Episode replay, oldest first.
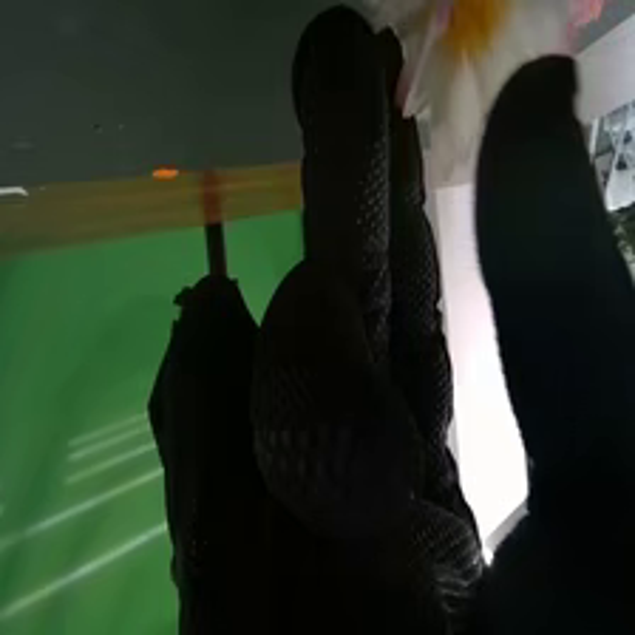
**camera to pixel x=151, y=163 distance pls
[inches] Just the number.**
9.1

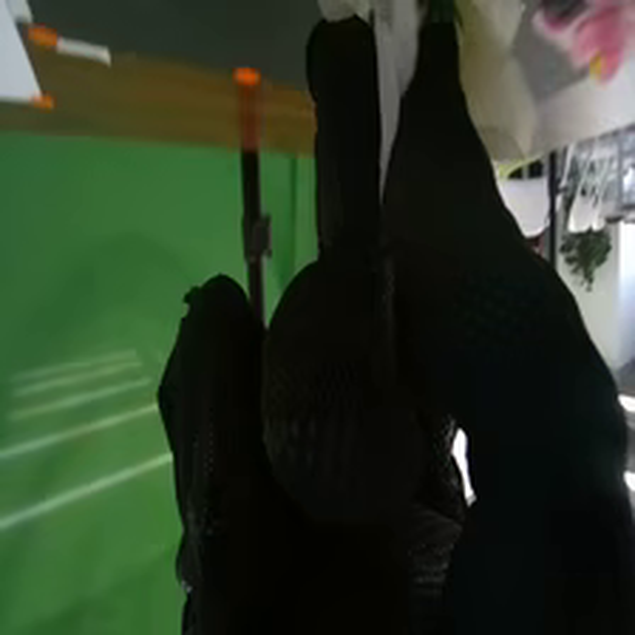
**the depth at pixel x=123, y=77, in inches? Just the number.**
8.7

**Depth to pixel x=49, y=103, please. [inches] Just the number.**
9.3

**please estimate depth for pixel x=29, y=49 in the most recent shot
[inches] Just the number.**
7.2

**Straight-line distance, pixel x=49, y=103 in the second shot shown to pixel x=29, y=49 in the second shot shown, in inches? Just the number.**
2.5

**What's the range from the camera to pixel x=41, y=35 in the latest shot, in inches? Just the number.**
6.9

